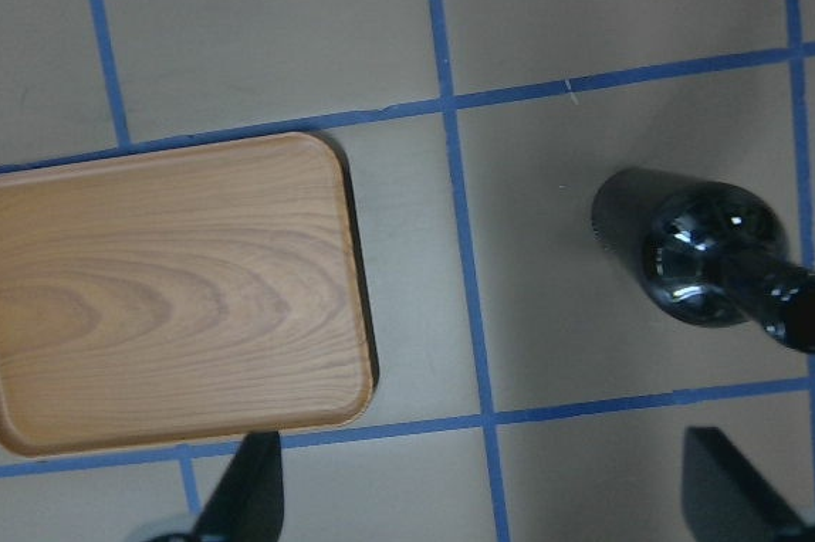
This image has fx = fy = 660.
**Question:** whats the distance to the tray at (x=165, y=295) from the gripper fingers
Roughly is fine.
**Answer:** Estimated at 400 millimeters.

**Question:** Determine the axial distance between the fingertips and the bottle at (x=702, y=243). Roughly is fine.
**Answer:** Around 147 millimeters to go.

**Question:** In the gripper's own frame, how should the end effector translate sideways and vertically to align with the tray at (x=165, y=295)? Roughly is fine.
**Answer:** It's 212 millimeters left and 44 millimeters down in the gripper's frame.

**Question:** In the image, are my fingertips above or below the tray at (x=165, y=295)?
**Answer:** The fingertips appear below the tray at (x=165, y=295) in the image.

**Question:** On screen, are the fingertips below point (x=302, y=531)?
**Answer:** No.

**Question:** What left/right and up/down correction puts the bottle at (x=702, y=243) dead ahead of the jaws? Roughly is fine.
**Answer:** Translate 115 millimeters right and 26 millimeters up.

